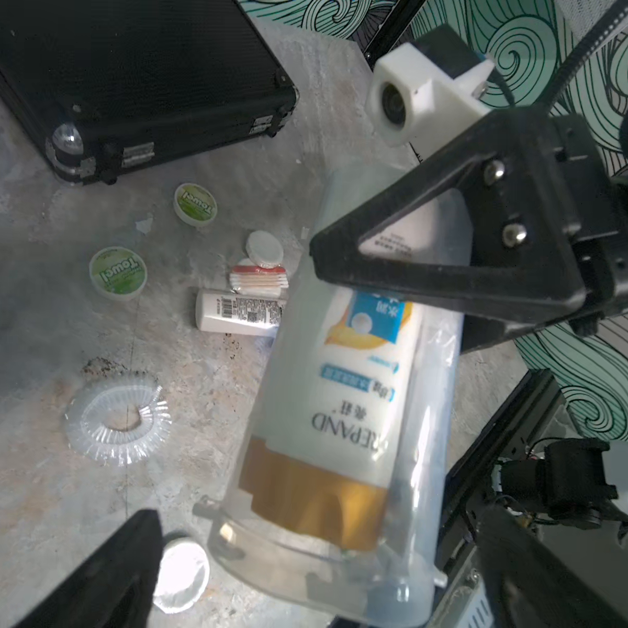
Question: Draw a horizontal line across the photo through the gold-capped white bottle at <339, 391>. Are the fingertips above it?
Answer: No

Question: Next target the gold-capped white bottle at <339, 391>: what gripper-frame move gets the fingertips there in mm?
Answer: Right by 7 millimetres; up by 20 millimetres; forward by 27 millimetres

